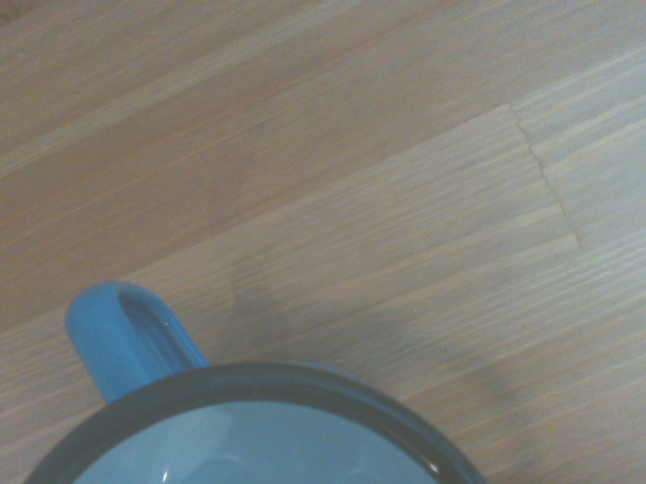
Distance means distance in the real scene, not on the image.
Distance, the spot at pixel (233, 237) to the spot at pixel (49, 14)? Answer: 0.097 meters
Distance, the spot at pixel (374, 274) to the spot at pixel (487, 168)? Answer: 0.045 meters
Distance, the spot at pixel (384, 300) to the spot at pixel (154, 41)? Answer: 0.110 meters
